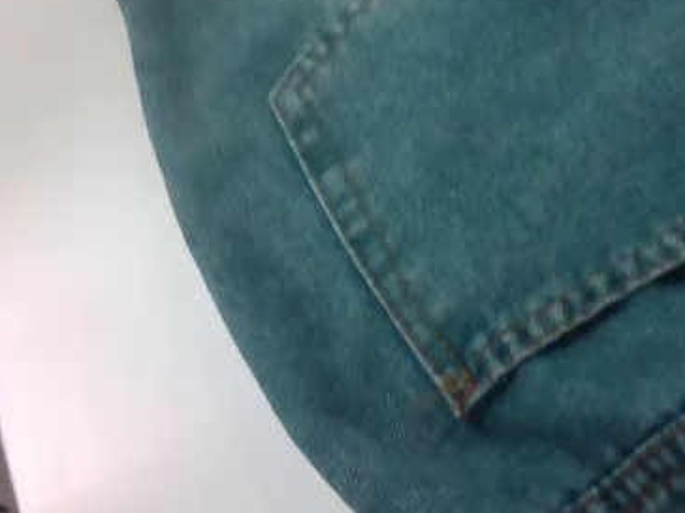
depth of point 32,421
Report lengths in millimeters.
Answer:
approximately 314 mm
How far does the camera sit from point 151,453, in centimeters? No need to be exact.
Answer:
approximately 30 cm
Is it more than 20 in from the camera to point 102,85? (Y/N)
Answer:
N
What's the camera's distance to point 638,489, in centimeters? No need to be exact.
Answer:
approximately 24 cm
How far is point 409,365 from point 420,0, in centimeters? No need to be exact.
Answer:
approximately 10 cm
